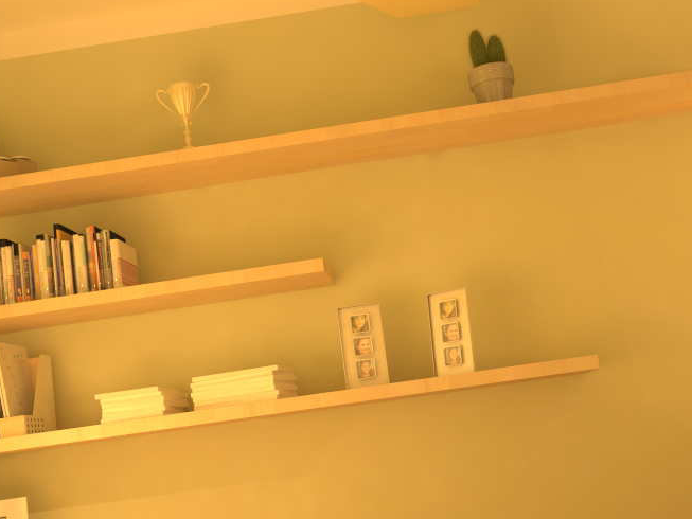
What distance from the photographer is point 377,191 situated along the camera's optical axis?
10.3ft

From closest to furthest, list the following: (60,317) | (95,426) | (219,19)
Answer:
1. (95,426)
2. (60,317)
3. (219,19)

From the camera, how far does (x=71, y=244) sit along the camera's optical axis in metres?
2.99

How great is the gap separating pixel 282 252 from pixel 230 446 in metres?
0.66

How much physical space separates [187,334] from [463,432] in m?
0.96

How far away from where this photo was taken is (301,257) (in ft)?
10.3

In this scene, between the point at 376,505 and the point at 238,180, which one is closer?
the point at 376,505

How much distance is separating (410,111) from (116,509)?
1.63 meters

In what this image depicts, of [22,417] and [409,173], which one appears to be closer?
[22,417]

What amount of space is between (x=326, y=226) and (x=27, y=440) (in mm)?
1146

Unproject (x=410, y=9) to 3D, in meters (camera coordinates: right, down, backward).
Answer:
(0.21, -0.80, -3.03)

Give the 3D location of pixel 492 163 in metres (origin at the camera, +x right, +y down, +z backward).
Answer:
(0.49, -0.32, -3.12)

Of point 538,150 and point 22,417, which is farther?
point 538,150

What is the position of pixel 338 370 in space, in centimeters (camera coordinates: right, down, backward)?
(-2, 36, -306)

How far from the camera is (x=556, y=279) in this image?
9.95 ft

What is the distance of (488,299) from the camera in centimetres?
305

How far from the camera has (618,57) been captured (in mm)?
3143

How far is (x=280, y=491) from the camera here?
9.86 ft

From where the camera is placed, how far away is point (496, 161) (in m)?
3.12

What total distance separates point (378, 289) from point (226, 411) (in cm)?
66

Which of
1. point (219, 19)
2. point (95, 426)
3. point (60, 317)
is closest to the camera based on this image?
point (95, 426)

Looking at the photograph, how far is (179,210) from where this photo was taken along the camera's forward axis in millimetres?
3205

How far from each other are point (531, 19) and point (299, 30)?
793 mm
